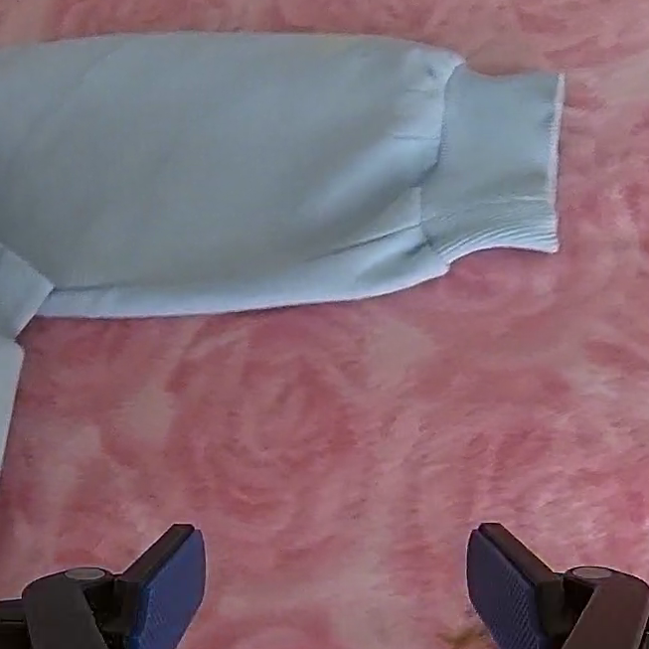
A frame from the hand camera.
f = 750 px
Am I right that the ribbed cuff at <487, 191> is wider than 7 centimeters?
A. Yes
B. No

B

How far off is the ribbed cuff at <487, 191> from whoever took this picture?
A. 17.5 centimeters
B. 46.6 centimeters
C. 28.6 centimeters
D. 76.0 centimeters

C

